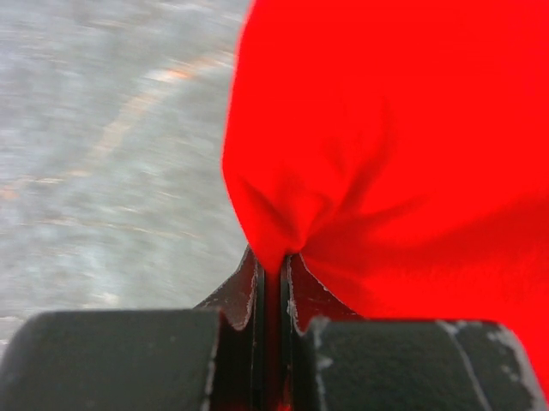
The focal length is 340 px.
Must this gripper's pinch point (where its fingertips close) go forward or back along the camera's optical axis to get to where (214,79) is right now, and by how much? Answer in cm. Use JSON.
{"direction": "forward", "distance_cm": 1.9}

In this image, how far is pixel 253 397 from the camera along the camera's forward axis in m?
0.067

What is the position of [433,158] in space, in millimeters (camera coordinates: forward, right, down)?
(140, 65, -20)

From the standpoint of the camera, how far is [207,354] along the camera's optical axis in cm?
3.2

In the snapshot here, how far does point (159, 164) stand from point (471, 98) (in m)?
0.156

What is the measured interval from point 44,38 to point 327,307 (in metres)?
0.230

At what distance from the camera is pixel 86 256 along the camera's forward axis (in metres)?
0.220

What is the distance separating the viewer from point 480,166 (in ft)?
0.449

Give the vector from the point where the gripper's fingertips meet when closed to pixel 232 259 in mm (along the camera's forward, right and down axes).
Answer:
(35, -24, 10)

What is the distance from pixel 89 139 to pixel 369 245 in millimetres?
173

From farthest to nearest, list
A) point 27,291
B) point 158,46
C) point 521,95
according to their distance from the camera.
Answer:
point 27,291 > point 158,46 > point 521,95

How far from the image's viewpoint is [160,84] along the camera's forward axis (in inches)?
7.02

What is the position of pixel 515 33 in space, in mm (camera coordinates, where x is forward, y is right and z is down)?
(127, 90, -66)

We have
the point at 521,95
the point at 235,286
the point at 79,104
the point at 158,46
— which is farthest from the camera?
the point at 79,104

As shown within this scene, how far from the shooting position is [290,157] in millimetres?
150

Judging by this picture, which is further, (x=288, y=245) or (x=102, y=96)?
(x=102, y=96)

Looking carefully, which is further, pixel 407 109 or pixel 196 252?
pixel 196 252

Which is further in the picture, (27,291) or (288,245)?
(27,291)

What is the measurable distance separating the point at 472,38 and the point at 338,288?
0.384ft

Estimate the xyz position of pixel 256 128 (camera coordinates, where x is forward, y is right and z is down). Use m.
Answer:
(0.154, -0.010, -0.036)

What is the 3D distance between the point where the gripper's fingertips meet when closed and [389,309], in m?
0.060

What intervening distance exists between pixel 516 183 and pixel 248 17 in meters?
0.136

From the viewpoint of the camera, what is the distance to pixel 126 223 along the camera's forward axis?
204 mm

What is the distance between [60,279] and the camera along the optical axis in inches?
9.18

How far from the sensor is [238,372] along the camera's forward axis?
50 mm

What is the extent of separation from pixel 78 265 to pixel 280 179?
0.164m

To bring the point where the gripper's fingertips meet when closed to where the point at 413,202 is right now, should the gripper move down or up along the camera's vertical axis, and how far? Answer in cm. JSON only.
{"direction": "up", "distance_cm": 2.0}
